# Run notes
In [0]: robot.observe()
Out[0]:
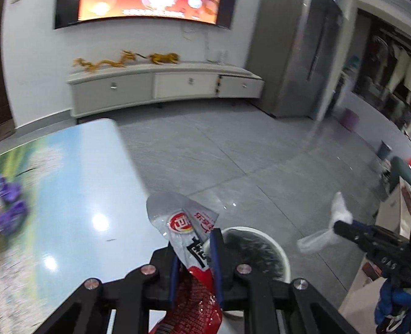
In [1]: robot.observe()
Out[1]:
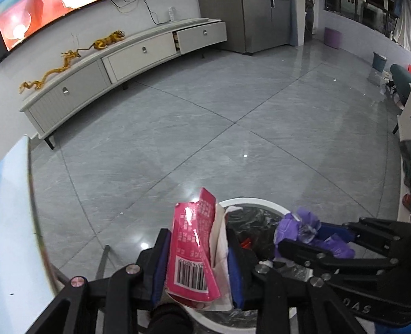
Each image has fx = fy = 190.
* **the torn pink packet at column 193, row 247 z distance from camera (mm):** 96
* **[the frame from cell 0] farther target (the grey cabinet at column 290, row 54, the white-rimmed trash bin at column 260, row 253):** grey cabinet
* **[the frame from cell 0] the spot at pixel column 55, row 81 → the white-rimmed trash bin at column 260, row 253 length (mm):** 1683
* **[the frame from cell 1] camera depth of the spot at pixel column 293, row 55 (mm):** 1605
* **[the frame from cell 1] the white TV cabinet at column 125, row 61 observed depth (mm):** 1102
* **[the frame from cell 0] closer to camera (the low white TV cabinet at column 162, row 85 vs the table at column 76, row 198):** table
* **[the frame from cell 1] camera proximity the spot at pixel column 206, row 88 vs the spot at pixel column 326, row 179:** spot at pixel column 326, row 179
